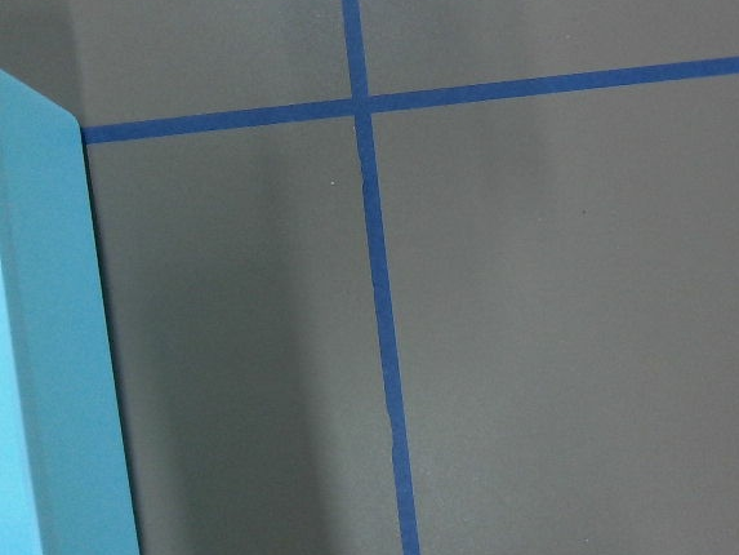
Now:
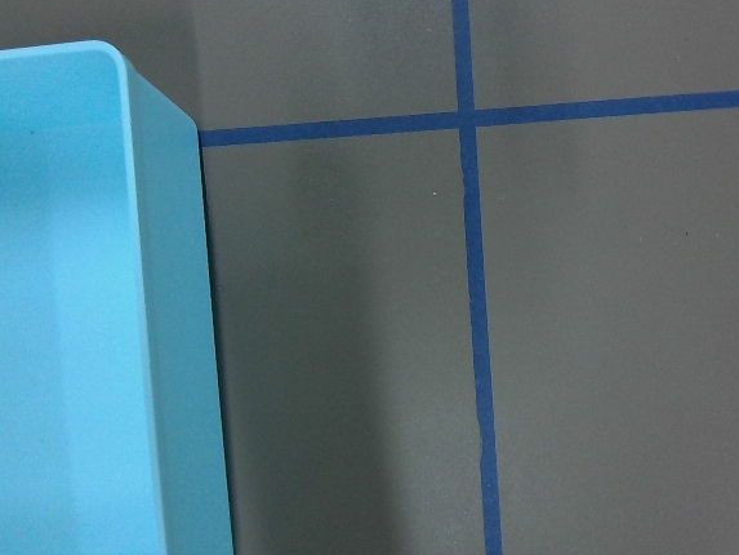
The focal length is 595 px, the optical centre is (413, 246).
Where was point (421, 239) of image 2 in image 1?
[320, 230]
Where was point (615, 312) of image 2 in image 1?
[519, 294]
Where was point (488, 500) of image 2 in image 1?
[401, 490]
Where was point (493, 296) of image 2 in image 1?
[397, 284]
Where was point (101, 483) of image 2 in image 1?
out of view
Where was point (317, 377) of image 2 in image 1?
[221, 377]
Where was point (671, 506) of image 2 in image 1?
[582, 483]
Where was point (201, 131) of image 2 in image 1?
[84, 127]
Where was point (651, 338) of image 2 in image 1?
[555, 318]
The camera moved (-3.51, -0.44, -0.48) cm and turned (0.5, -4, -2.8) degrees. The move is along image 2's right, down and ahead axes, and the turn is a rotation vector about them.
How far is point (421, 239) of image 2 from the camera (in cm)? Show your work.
Match in image 1: (320, 230)
Lens distortion: small
Corrected for the turn = (320, 230) rotated by (-0.5, 4, 2.8) degrees = (363, 232)
Disparity in x = 363 - 421 = -58 px
Pixels from centre = 363 - 413 = -50 px
Depth = (focal length * move right - pixels from centre * move ahead) / disparity = (595 * (-3.51) - (-50) * (-0.48)) / (-58) = (-2088.45 - 24) / (-58) = -2112.45 / (-58) = 36.4 cm
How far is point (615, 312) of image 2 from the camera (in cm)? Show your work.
Match in image 1: (519, 294)
Lens distortion: small
Corrected for the turn = (519, 294) rotated by (-0.5, 4, 2.8) degrees = (560, 306)
Disparity in x = 560 - 615 = -55 px
Pixels from centre = 560 - 413 = 147 px
Depth = (focal length * move right - pixels from centre * move ahead) / disparity = (595 * (-3.51) - 147 * (-0.48)) / (-55) = (-2088.45 - (-70.56)) / (-55) = -2017.89 / (-55) = 36.7 cm
